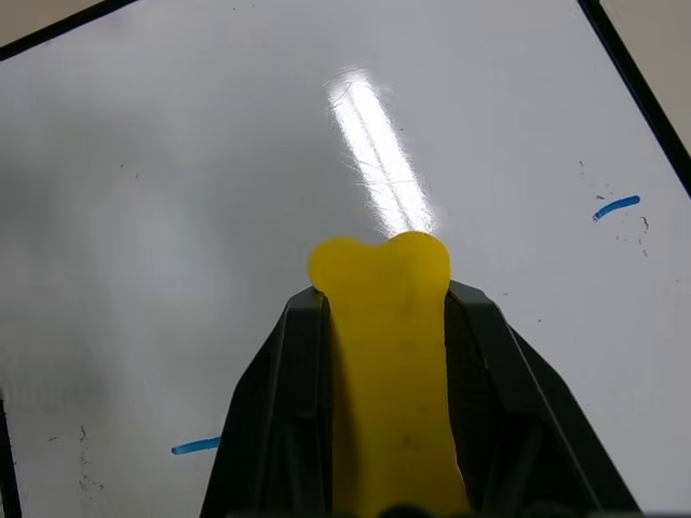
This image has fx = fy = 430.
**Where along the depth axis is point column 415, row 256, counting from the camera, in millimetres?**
88 millimetres from the camera.

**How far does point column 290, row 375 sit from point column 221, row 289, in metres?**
Best guess: 0.059 metres.

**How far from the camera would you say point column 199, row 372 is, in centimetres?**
Its depth is about 11.5 centimetres.

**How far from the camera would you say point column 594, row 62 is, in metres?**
Looks like 0.118 metres.

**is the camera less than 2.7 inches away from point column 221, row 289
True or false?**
false

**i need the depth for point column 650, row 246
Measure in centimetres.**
Depth: 11.0 centimetres.

